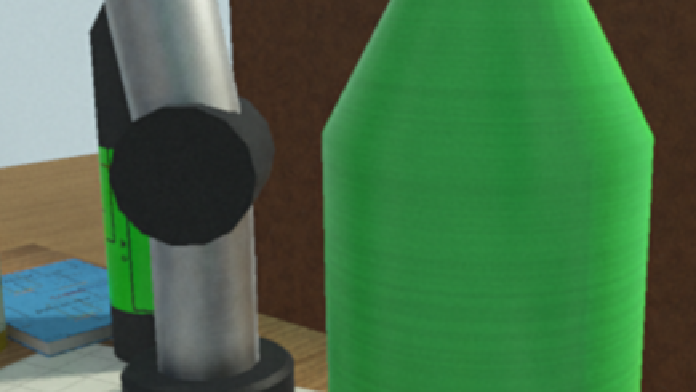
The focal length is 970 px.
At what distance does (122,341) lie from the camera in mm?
716

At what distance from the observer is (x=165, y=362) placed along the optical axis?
60.1 cm

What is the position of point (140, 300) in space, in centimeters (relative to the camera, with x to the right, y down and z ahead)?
(-14.3, 7.3, 69.8)

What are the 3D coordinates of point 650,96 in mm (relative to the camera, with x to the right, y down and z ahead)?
(268, -88, 833)

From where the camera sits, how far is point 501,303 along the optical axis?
0.222 m

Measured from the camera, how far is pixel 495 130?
0.711 ft

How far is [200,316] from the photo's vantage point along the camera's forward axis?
58.5 cm

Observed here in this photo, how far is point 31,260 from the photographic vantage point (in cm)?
98.5

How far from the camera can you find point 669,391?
0.870 m

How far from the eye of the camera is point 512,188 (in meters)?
0.216

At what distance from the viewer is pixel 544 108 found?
21.9 cm
